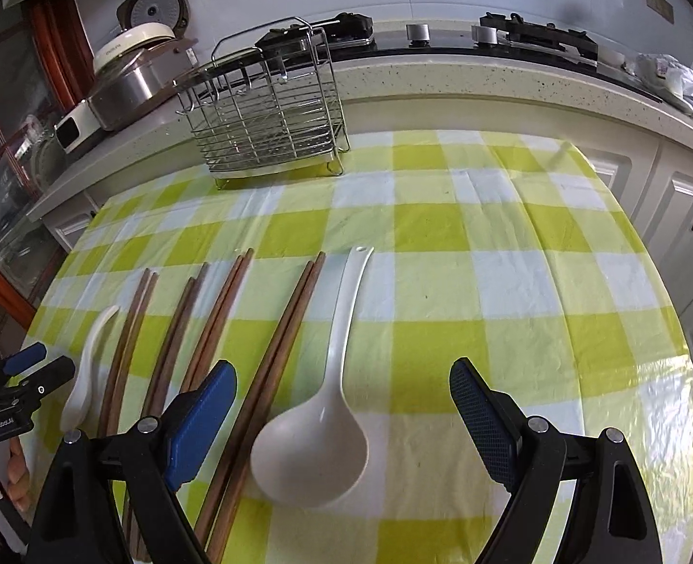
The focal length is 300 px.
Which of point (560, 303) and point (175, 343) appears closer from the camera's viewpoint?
point (560, 303)

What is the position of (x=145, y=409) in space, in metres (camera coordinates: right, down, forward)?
(-0.144, 0.091, 0.164)

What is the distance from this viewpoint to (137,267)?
0.273 m

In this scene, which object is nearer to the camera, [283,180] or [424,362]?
[424,362]

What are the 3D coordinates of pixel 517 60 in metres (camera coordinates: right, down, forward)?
(0.227, -0.295, 0.263)

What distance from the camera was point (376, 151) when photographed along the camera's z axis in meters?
0.316

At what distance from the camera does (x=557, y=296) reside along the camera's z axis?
0.166 metres

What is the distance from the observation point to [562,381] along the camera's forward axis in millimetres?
132

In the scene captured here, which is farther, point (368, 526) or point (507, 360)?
point (507, 360)

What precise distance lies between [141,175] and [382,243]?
47.7 cm

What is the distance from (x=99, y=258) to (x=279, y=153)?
1.001 ft

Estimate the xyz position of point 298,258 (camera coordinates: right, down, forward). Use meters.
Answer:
(-0.037, -0.018, 0.229)

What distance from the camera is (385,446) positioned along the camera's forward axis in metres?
0.135

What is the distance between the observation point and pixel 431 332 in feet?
0.560

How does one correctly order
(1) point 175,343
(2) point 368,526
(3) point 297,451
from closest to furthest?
(2) point 368,526, (3) point 297,451, (1) point 175,343

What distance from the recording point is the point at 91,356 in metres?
0.206

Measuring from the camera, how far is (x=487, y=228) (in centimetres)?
21.4

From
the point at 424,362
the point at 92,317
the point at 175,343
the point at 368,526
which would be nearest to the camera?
the point at 368,526

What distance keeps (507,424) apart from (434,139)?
1.077ft

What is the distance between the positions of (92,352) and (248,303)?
0.187 meters

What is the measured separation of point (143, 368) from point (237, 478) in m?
0.123

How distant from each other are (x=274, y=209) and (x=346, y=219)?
0.255 ft

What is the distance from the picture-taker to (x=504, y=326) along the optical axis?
6.42 inches
